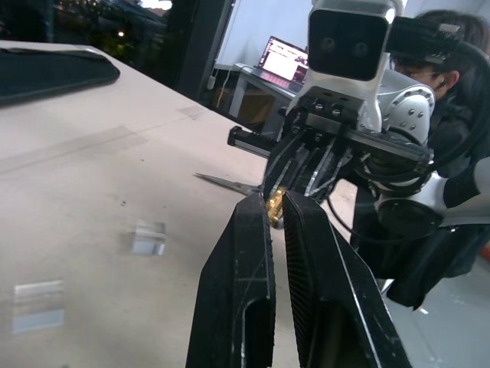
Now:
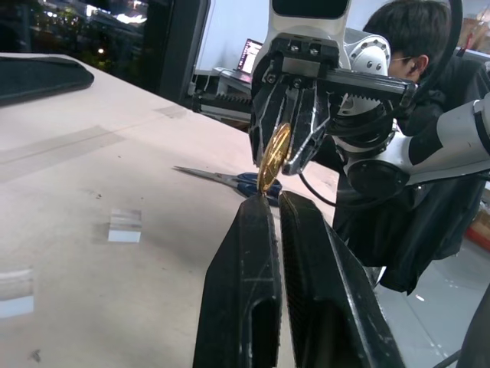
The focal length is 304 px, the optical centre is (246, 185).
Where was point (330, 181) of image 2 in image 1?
[347, 195]
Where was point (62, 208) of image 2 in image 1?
[88, 215]
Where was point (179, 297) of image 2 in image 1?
hidden
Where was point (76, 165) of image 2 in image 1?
[102, 168]
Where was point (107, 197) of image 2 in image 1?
[131, 204]
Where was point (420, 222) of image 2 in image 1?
[433, 239]
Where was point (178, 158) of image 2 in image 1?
[199, 164]
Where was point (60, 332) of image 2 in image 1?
[86, 347]
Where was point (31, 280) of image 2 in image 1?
[60, 292]
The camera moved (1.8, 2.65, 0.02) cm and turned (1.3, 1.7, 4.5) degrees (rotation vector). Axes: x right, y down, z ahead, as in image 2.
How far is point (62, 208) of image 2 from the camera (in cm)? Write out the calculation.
Same point in image 1: (88, 215)
Lens distortion: small
Corrected for the turn = (88, 215) rotated by (-1.3, -1.7, -4.5) degrees = (79, 235)
Shift in y = 235 − 208 = 27 px
Pixels from centre = 235 − 185 = 50 px
Depth = (focal length × move down − pixels from centre × move ahead) ÷ shift = (304 × 2.65 − 50 × 0.02) ÷ 27 = (805.6 − 1) ÷ 27 = 804.6 ÷ 27 = 29.8 cm
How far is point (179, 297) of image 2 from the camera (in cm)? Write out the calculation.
Same point in image 1: hidden, so can't triangulate
Depth ≈ 25.4 cm
